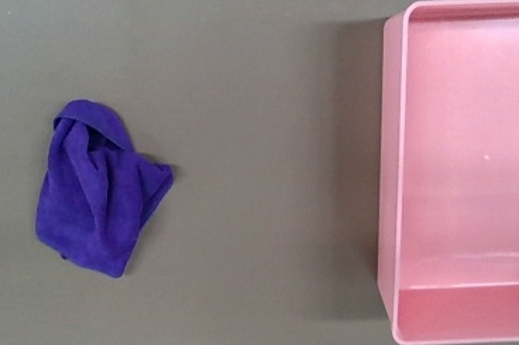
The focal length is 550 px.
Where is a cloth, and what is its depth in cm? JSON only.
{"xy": [100, 193], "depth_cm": 54.8}
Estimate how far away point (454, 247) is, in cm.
60.8
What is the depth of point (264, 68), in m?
0.563
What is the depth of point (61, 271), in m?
0.630
